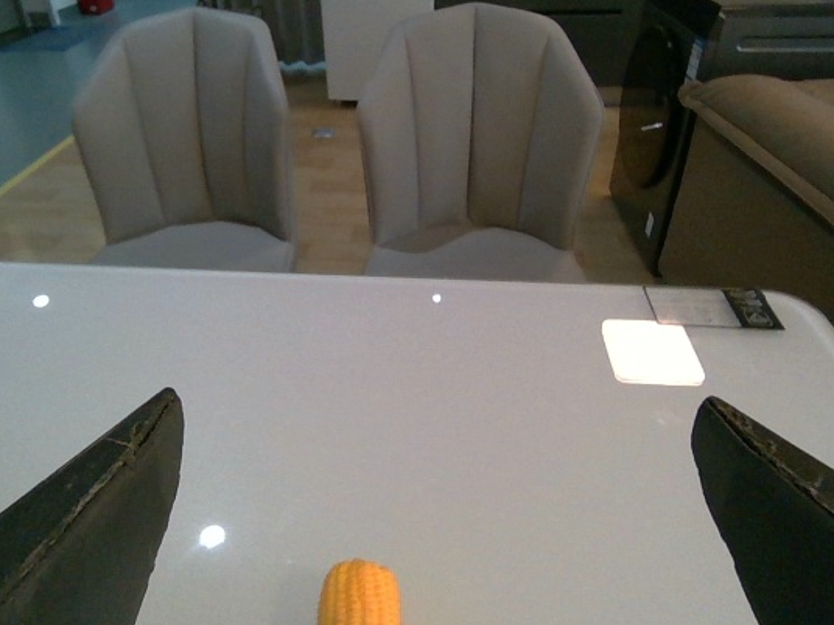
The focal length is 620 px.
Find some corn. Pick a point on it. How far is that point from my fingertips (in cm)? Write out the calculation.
Where the fingertips would meet: pixel (434, 415), depth ≈ 10.0 cm
Corn: pixel (360, 596), depth ≈ 36.0 cm
Forward = object depth - fingertip depth = 36.0 - 10.0 = 26.0 cm
Right of the fingertips ≈ -2.3 cm
Down from the fingertips ≈ 16.5 cm
Total distance = √(forward² + right² + down²) = √(26.0² + (-2.3)² + 16.5²) = 30.9 cm
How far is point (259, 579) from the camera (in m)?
0.437
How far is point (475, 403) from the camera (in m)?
0.592
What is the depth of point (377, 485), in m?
0.509
